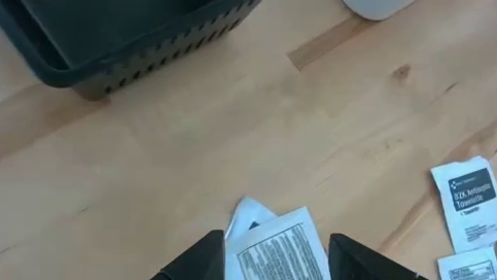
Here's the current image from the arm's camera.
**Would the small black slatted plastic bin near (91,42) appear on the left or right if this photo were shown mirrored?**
Right.

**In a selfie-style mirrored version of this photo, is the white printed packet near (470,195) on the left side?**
Yes.

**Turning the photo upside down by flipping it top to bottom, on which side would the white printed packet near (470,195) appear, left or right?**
Right.

